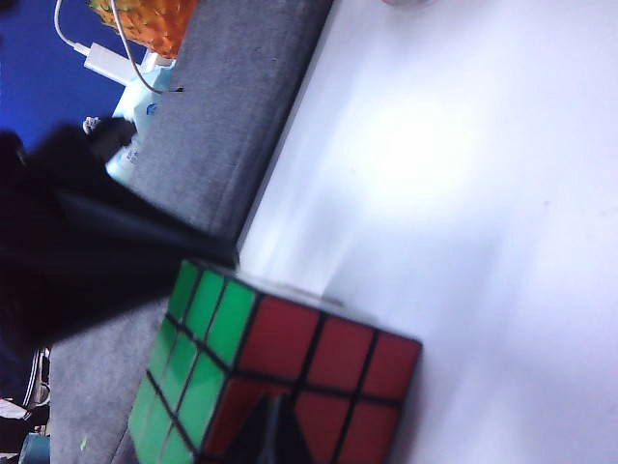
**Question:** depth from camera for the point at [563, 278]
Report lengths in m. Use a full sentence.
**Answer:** The depth of the point at [563, 278] is 0.106 metres.

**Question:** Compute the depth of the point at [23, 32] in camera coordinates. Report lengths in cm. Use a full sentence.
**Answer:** Measured from the camera, the point at [23, 32] is 59.9 centimetres away.

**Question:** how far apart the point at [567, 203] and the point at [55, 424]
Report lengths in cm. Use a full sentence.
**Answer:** The Euclidean distance from the point at [567, 203] to the point at [55, 424] measures 39.5 centimetres.

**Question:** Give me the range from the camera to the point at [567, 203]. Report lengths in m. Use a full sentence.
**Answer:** The camera sees the point at [567, 203] at a depth of 0.110 metres.

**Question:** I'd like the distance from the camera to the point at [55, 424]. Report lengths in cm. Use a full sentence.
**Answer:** From the viewpoint of this photo, the point at [55, 424] is 35.0 centimetres away.

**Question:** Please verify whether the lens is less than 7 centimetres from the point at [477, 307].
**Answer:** no

